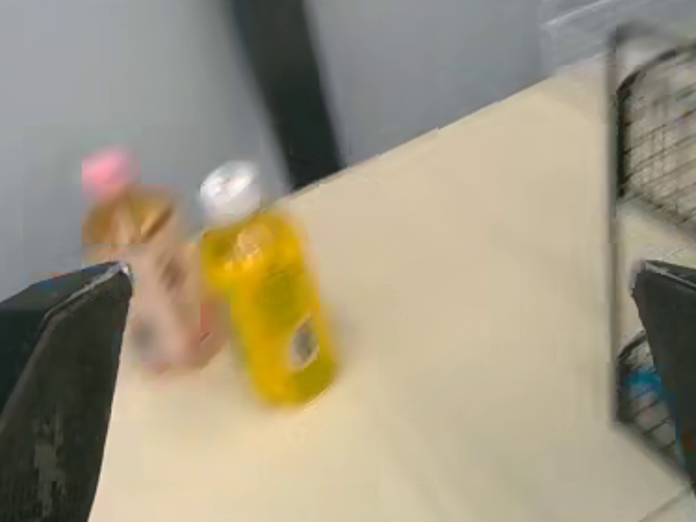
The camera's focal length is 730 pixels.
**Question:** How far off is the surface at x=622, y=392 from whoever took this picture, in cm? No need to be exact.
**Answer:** The depth is 40 centimeters.

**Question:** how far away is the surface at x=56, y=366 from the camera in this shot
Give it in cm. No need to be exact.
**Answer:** Approximately 7 centimeters.

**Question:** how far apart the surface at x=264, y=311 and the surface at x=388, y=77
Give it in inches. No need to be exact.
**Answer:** My estimate is 20 inches.

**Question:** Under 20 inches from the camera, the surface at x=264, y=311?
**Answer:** Yes

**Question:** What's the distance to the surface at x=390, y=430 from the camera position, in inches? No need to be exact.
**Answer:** About 17 inches from the camera.

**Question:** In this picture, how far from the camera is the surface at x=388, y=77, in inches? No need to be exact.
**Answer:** Maybe 33 inches.

